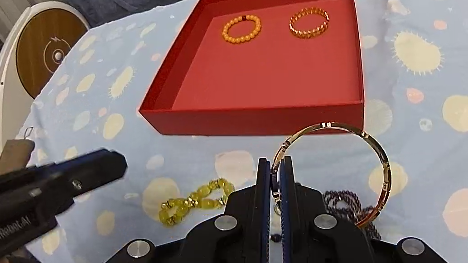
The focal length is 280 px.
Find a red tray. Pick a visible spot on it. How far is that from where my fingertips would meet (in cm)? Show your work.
Where the fingertips would meet: at (278, 176), depth ~ 12.9 cm
Red tray: at (277, 83), depth ~ 32.8 cm
Ahead = object depth - fingertip depth = 32.8 - 12.9 = 19.9 cm
Right of the fingertips ~ 0.2 cm
Down from the fingertips ~ -5.5 cm
Total distance = sqrt(ahead**2 + right**2 + down**2) = sqrt(19.9**2 + 0.2**2 + (-5.5)**2) = 20.6 cm
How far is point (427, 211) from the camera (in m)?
0.19
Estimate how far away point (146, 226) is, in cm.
25.2
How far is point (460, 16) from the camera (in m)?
0.32
